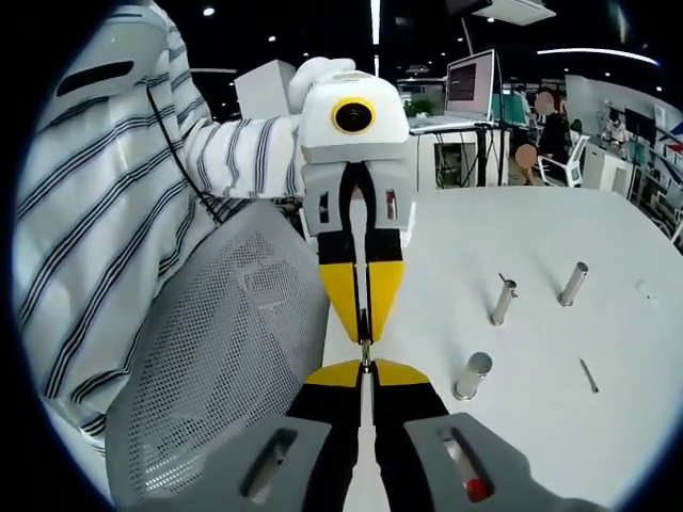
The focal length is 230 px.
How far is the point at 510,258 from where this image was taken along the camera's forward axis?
11.74 inches

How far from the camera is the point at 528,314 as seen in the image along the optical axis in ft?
0.709

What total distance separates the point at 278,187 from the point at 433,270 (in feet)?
0.786

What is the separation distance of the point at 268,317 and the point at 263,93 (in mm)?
4589

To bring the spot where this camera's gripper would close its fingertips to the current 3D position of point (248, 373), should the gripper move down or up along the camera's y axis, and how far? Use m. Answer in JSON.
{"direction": "down", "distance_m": 0.054}

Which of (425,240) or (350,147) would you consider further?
(425,240)

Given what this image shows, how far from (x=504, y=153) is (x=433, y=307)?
6.413 feet

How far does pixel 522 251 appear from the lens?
305 millimetres

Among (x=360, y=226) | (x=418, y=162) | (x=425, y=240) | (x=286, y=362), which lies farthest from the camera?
(x=418, y=162)

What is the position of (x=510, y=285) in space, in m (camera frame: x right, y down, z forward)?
(0.156, 0.025, 0.186)

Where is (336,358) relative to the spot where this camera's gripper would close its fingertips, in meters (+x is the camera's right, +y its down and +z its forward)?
(-0.024, 0.047, 0.109)

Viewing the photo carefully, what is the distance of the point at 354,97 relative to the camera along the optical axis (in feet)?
0.347

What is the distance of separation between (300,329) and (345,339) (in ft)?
0.209

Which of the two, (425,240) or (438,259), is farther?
(425,240)

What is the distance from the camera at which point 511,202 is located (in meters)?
0.439

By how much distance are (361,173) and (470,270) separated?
9.01 inches

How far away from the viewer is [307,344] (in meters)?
0.276

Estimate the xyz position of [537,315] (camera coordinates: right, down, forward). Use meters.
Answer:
(0.231, 0.069, 0.210)

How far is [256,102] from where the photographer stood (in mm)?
3211

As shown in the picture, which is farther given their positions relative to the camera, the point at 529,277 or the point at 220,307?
the point at 529,277

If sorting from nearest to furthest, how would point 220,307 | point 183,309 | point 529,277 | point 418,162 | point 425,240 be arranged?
point 183,309
point 220,307
point 529,277
point 425,240
point 418,162

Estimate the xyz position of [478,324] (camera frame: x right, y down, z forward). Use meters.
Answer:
(0.145, 0.075, 0.228)

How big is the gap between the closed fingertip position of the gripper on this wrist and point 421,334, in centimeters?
13.5

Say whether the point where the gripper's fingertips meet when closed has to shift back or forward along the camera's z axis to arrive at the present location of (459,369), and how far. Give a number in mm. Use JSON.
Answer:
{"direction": "forward", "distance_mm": 68}

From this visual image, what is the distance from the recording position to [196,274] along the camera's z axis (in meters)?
0.190

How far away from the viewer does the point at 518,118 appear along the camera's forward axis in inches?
42.19

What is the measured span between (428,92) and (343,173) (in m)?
5.118
